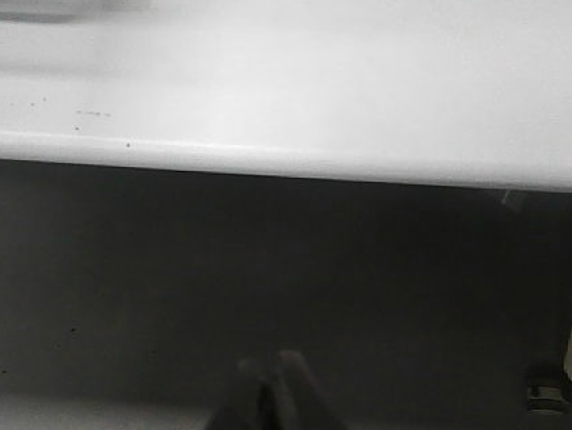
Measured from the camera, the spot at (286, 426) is 8.7 cm away.
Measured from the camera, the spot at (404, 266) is 114.5 cm away.
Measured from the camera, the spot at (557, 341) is 109.9 cm away.
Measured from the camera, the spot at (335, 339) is 110.2 cm away.
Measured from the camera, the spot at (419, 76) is 40.4 cm away.
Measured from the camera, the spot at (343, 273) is 114.1 cm away.
